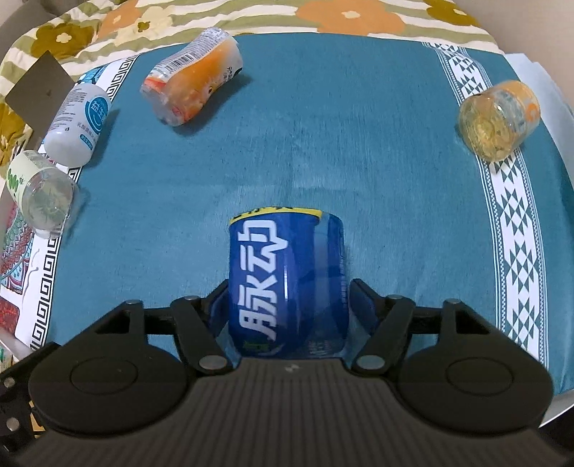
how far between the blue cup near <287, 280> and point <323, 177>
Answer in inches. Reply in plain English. Around 4.3 inches, point to point.
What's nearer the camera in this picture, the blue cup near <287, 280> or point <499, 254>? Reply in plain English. It's the blue cup near <287, 280>.
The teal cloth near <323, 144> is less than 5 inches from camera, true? No.
